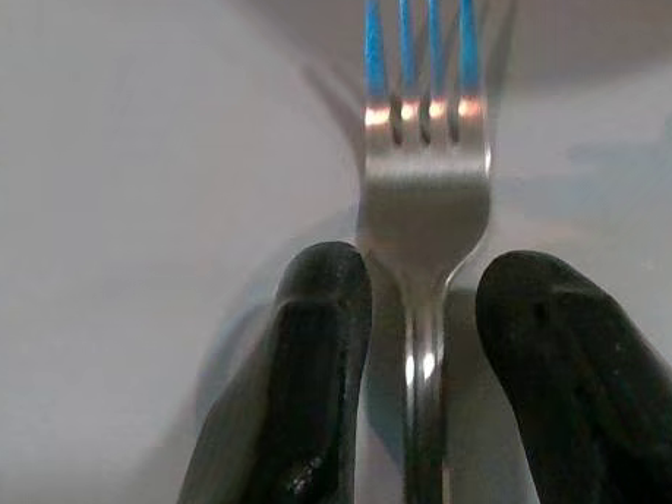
<question>Range to the spot at column 576, row 66?</question>
<answer>12.0cm.</answer>
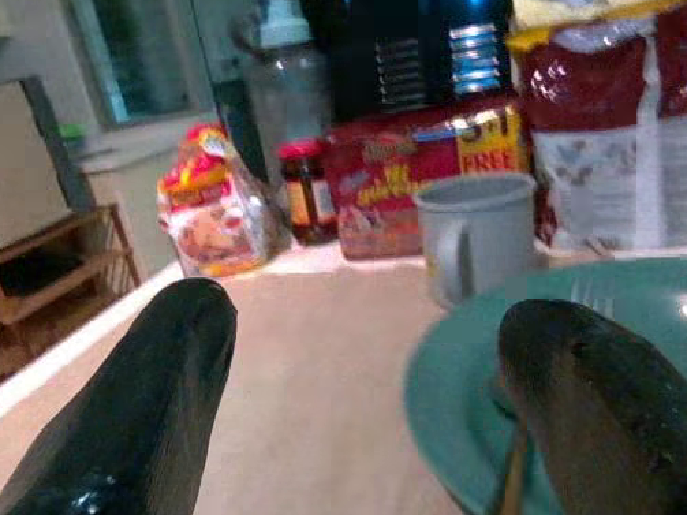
<question>Range to the spot at column 571, row 122?</question>
<answer>41.3cm.</answer>
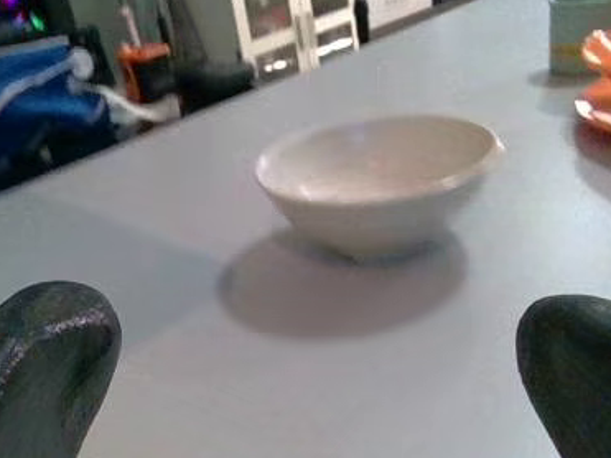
<question>Range to the spot at column 577, row 315?</question>
<answer>9.2cm.</answer>
